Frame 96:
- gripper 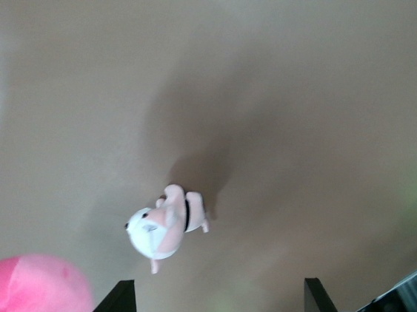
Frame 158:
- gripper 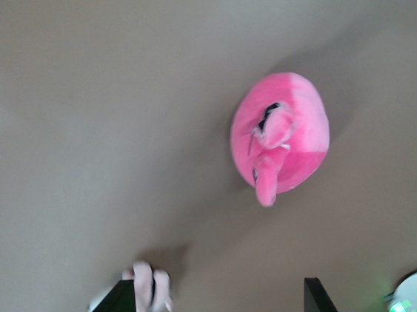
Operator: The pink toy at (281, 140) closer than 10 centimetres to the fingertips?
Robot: No.
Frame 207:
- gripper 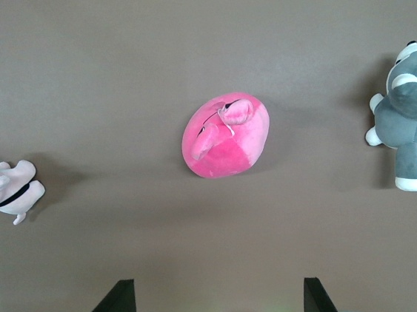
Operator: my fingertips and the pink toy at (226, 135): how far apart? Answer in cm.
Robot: 35.0
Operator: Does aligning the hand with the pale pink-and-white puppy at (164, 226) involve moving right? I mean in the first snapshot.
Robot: No.
